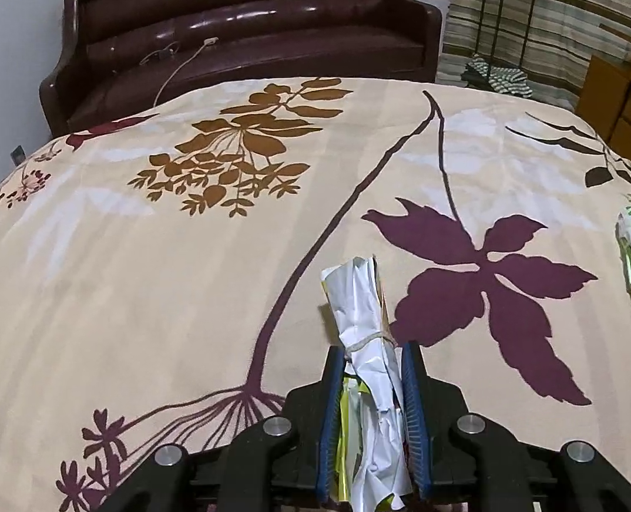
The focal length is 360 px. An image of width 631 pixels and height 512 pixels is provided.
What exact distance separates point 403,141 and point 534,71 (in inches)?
82.17

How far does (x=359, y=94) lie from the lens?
373 mm

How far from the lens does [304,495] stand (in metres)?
0.062

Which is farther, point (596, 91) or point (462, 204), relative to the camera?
point (596, 91)

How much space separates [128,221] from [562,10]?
2294 mm

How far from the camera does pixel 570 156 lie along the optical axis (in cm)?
27.1

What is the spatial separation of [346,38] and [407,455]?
1834mm

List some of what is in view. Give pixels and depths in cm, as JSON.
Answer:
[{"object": "maroon sofa", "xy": [250, 20], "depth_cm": 155.8}, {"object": "flowered bedspread", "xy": [162, 285], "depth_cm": 17.3}]

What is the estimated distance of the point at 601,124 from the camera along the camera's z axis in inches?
48.94

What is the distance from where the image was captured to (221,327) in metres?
0.154

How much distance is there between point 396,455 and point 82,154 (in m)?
0.367

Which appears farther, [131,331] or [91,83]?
[91,83]

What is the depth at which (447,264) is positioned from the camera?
0.172 meters

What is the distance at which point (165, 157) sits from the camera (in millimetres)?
267

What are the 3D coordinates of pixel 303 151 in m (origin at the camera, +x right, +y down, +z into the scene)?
(-0.010, -0.076, 0.257)

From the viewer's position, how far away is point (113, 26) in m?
1.411

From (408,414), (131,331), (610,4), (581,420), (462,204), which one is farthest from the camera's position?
(610,4)

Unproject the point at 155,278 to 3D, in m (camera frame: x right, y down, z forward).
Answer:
(-0.085, 0.011, 0.177)
